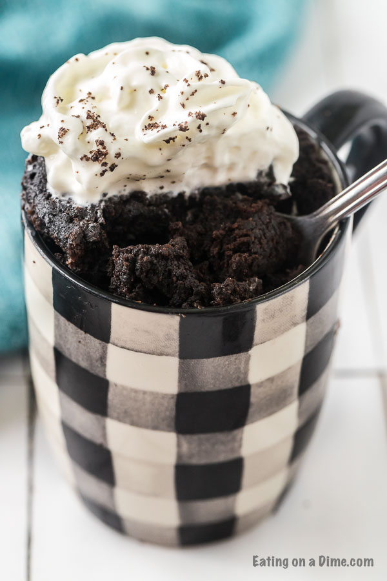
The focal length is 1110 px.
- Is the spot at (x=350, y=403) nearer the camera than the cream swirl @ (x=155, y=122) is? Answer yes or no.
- No.
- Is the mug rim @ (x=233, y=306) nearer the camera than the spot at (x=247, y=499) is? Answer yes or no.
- Yes.
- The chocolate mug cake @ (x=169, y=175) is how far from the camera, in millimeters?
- 295 millimeters.
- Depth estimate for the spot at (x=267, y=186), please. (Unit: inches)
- 12.0 inches.
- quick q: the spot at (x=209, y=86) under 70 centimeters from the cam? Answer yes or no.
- Yes.
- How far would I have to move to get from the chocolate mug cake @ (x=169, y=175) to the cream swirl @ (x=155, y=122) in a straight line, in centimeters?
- 1.6 centimeters.
